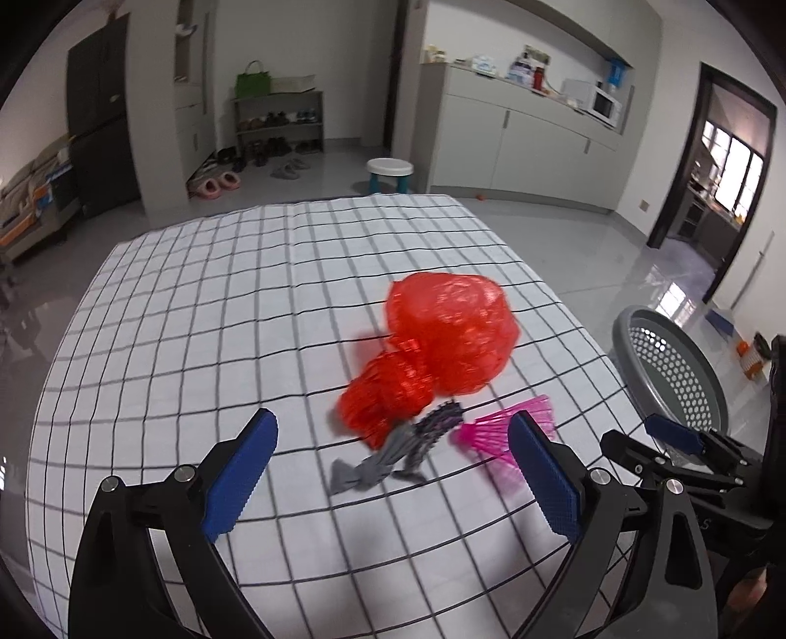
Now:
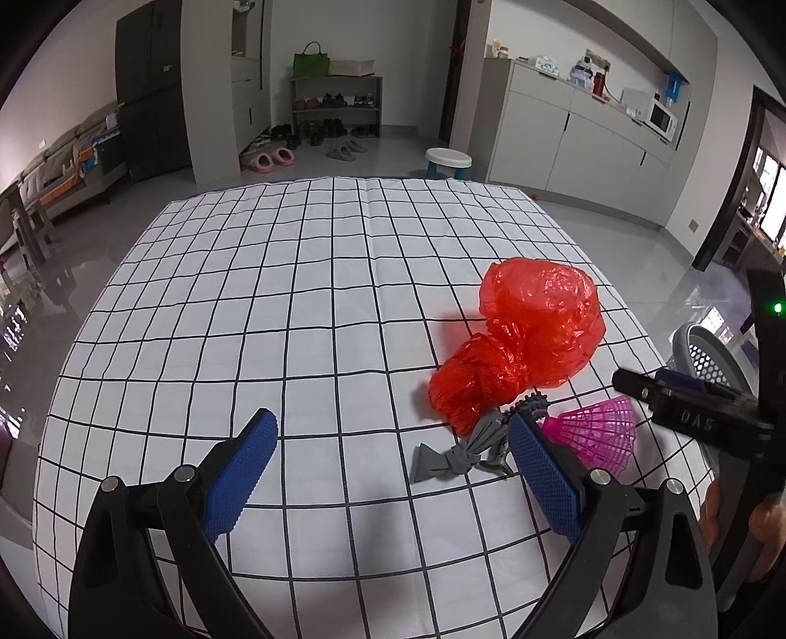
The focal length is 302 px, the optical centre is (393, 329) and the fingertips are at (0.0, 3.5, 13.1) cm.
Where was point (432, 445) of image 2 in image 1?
[347, 459]
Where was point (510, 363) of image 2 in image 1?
[410, 377]
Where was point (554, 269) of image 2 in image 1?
[450, 281]
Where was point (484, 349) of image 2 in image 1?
[385, 367]
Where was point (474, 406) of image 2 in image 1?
[381, 421]
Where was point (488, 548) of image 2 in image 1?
[410, 552]
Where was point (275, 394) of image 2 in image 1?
[211, 424]
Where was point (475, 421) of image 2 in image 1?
[385, 434]
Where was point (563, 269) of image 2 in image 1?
[461, 280]
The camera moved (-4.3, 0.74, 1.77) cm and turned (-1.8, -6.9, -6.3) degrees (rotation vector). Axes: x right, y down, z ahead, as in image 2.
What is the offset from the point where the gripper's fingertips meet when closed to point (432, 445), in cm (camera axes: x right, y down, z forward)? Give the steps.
Same point in image 1: (347, 459)
Lens distortion: too large to triangulate
Depth by eye ≈ 18.8 cm
Right of the camera ≈ 2.6 cm
Down from the camera ≈ 7.6 cm
Offset = (right, down, depth) - fingertips = (2.6, 7.6, 18.8) - (0.0, 3.5, 13.1) = (2.6, 4.1, 5.7) cm
Would the fingertips close on that exact spot? no
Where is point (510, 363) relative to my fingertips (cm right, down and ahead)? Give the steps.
Same point in image 1: (410, 377)
Lens distortion: too large to triangulate
Depth by eye ≈ 18.4 cm
Right of the camera ≈ 7.5 cm
Down from the camera ≈ 2.2 cm
Offset = (right, down, depth) - fingertips = (7.5, 2.2, 18.4) - (0.0, 3.5, 13.1) = (7.5, -1.3, 5.3) cm
Would the fingertips close on that exact spot? no
